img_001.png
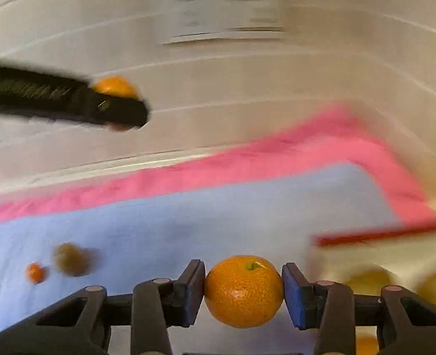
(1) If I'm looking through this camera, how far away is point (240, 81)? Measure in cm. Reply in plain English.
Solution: That's 45.3 cm.
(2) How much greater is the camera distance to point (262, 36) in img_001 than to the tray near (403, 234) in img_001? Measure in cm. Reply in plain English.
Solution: 13.1 cm, approximately.
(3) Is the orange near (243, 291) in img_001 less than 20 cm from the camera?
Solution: Yes.
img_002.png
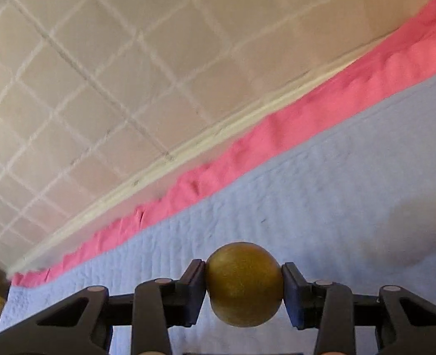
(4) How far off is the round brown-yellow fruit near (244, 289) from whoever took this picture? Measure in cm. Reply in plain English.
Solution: I'd estimate 11.8 cm.
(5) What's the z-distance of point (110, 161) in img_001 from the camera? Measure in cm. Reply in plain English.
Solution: Roughly 50.5 cm.
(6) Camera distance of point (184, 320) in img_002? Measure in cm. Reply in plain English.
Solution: Approximately 9.7 cm.
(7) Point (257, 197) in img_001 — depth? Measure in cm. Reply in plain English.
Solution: I'd say 43.9 cm.
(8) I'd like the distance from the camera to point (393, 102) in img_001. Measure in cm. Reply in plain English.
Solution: Somewhere near 38.9 cm.
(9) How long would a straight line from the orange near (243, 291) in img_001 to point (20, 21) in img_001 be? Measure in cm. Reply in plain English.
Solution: Best guess: 47.5 cm.
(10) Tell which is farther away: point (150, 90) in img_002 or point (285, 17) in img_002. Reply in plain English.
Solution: Point (150, 90) in img_002 sits farther back.
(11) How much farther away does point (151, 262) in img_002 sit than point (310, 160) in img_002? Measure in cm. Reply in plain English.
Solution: That's about 5.4 cm.
